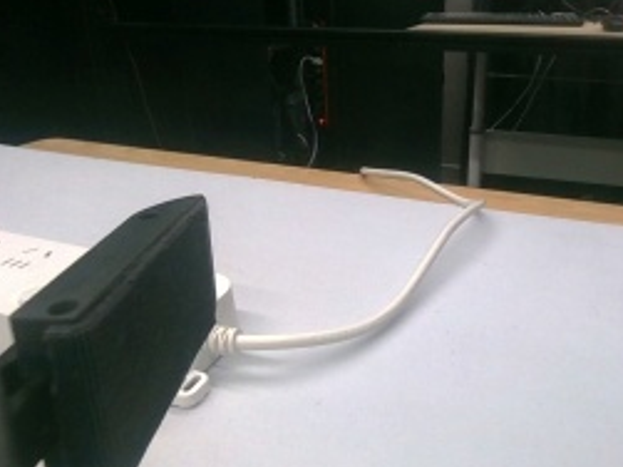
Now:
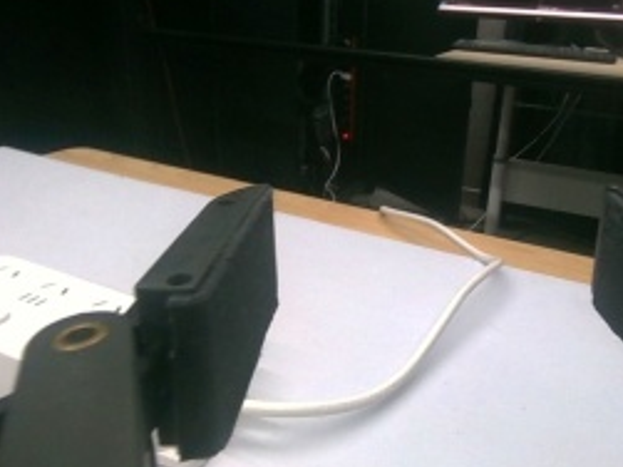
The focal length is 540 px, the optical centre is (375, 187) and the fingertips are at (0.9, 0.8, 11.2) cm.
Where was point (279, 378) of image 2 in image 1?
[270, 318]
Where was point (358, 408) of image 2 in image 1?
[351, 338]
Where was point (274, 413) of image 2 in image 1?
[269, 345]
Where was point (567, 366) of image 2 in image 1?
[554, 289]
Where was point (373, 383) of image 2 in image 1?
[364, 316]
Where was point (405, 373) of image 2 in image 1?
[395, 306]
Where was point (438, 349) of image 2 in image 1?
[425, 283]
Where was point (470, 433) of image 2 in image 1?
[464, 352]
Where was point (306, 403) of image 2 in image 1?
[300, 334]
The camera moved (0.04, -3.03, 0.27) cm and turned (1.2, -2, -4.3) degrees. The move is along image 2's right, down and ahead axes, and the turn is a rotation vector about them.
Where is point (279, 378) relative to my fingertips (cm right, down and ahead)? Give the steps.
Match in image 1: (270, 318)
Lens distortion: small
Without the rotation = (270, 318) rotated by (-1.2, 2, 4.3) degrees = (279, 322)
Disparity in y = 322 - 378 = -56 px
Pixels from centre = 322 - 187 = 135 px
Depth = (focal length * move down - pixels from centre * move ahead) / disparity = (540 * (-3.03) - 135 * 0.27) / (-56) = (-1636.2 - 36.45) / (-56) = -1672.65 / (-56) = 29.9 cm
Right of the camera = (x - centre x) * depth / focal length = (279 - 375) * 29.9 / 540 = -5.3 cm
Down from the camera = (y - centre y) * depth / focal length = (378 - 187) * 29.9 / 540 = 10.6 cm
Offset = (right, down, depth) - fingertips = (-5.3, 10.6, 29.9) - (0.9, 0.8, 11.2) = (-6.2, 9.8, 18.7) cm
Would the fingertips close on that exact spot? no
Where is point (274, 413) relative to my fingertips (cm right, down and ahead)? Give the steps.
Match in image 1: (269, 345)
Lens distortion: small
Without the rotation = (269, 345) rotated by (-1.2, 2, 4.3) degrees = (276, 349)
Disparity in y = 349 - 413 = -64 px
Pixels from centre = 349 - 187 = 162 px
Depth = (focal length * move down - pixels from centre * move ahead) / disparity = (540 * (-3.03) - 162 * 0.27) / (-64) = (-1636.2 - 43.74) / (-64) = -1679.94 / (-64) = 26.2 cm
Right of the camera = (x - centre x) * depth / focal length = (274 - 375) * 26.2 / 540 = -4.9 cm
Down from the camera = (y - centre y) * depth / focal length = (413 - 187) * 26.2 / 540 = 11.0 cm
Offset = (right, down, depth) - fingertips = (-4.9, 11.0, 26.2) - (0.9, 0.8, 11.2) = (-5.8, 10.2, 15.0) cm
Would the fingertips close on that exact spot? no
